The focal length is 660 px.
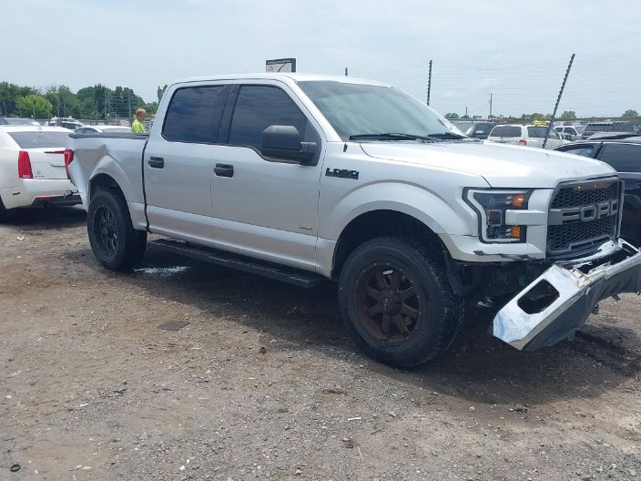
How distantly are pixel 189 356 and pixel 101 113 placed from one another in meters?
31.5

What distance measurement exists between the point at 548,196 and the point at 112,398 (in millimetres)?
2983

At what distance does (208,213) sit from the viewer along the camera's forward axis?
5.87 metres

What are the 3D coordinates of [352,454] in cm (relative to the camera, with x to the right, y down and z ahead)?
(17, 112, 344)

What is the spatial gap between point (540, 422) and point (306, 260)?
2.07 m

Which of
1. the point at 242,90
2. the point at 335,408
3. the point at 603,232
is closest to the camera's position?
the point at 335,408

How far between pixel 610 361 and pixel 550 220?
136 centimetres

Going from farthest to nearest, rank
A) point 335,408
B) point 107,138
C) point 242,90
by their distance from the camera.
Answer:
point 107,138 → point 242,90 → point 335,408

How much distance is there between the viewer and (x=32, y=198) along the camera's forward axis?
9923 mm

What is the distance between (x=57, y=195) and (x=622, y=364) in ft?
27.1

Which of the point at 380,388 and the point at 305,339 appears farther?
the point at 305,339

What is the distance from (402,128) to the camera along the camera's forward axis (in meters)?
5.33

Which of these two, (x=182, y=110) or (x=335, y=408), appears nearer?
(x=335, y=408)

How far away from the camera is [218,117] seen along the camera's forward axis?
232 inches

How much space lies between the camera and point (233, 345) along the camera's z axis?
16.3 feet

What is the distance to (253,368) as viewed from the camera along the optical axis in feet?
14.9

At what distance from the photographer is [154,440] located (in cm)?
356

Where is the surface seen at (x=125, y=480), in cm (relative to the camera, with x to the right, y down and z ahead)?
(-95, 117, 319)

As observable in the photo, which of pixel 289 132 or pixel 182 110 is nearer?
pixel 289 132

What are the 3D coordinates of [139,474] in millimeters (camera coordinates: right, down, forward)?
(-894, 1155, 3245)

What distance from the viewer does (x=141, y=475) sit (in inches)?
127

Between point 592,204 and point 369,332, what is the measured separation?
1758mm

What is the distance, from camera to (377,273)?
15.0ft
